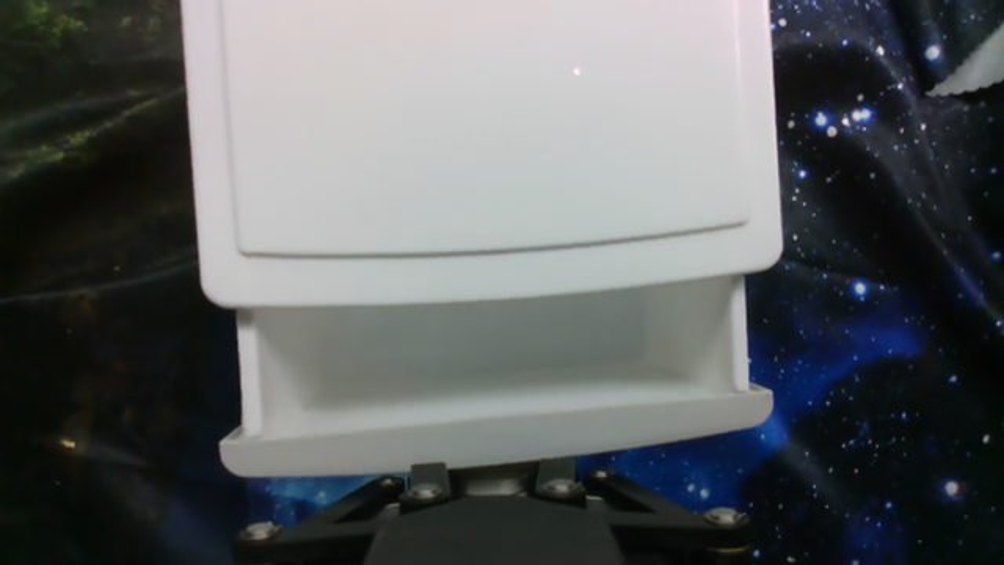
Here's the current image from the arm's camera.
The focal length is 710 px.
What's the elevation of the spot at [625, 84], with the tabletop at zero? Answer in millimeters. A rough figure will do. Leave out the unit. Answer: 217
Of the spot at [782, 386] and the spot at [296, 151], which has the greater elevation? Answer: spot at [296, 151]
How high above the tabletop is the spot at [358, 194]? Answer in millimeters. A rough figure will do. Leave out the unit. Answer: 218
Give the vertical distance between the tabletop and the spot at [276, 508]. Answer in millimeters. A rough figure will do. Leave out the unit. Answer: 0
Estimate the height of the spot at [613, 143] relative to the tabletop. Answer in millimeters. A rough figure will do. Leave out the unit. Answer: 218
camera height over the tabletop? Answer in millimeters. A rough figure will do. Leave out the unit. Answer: 398
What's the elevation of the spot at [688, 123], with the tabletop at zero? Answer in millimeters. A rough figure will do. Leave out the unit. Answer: 217
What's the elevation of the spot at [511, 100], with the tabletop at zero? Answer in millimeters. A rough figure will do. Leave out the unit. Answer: 217
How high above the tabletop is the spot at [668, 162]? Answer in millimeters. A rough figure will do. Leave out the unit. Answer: 218
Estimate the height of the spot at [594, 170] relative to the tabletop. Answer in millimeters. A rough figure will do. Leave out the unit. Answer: 218
